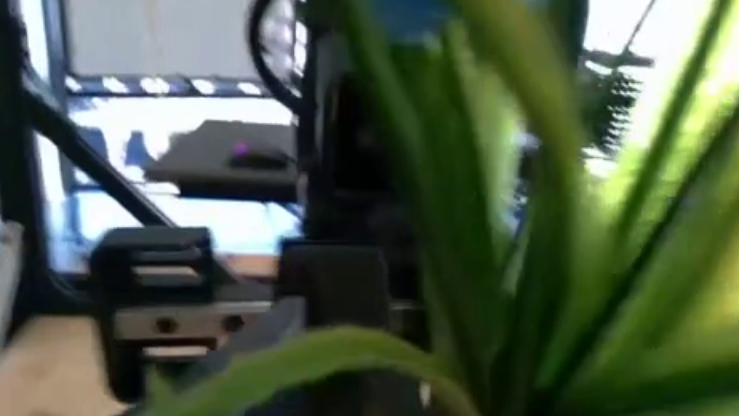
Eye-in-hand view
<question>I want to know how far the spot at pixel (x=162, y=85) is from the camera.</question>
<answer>294.7 centimeters.</answer>
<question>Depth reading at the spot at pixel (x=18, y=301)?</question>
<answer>52.2 centimeters.</answer>
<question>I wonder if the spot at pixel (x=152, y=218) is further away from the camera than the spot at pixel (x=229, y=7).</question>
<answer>No.</answer>
